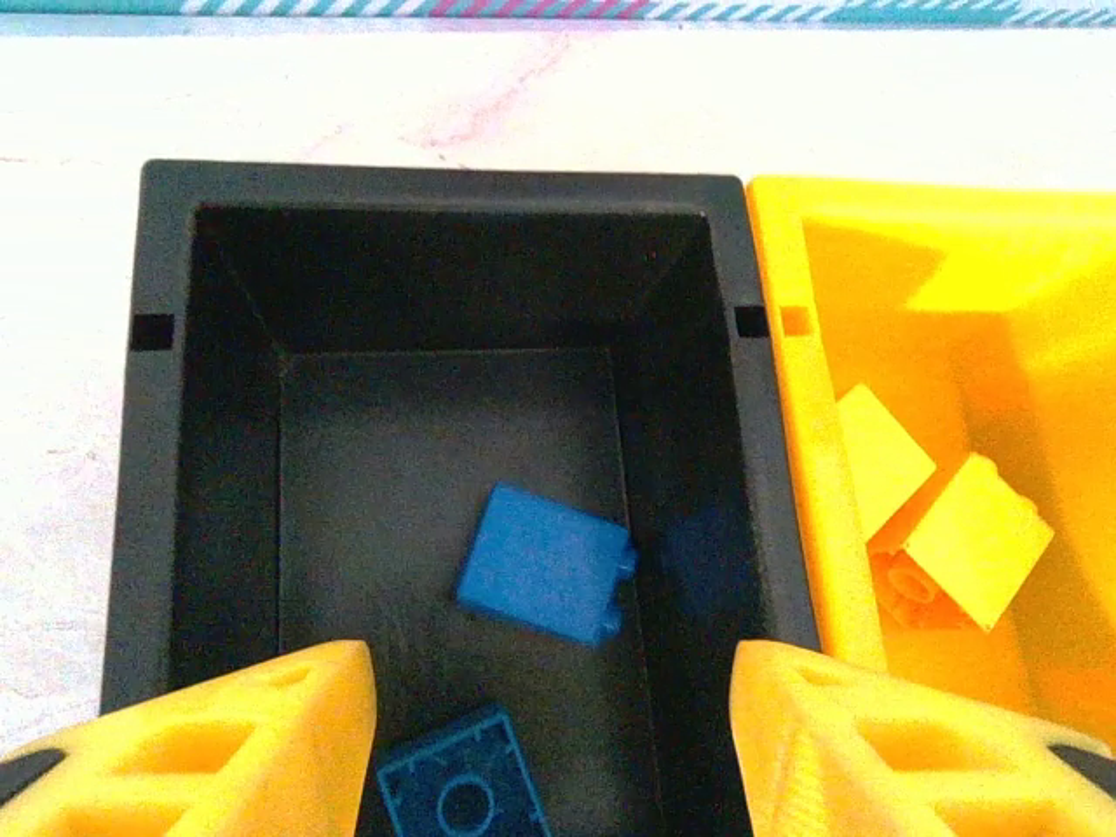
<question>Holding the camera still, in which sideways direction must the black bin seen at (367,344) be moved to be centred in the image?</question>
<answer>Right</answer>
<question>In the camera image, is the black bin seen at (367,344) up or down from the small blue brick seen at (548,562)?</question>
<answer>Up</answer>
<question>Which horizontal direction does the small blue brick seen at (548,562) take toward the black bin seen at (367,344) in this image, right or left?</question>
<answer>Left</answer>
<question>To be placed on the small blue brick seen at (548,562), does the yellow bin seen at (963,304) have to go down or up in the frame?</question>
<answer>Down</answer>
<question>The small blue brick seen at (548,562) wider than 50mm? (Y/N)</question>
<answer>N</answer>
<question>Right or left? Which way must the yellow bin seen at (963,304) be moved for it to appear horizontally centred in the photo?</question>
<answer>Left</answer>
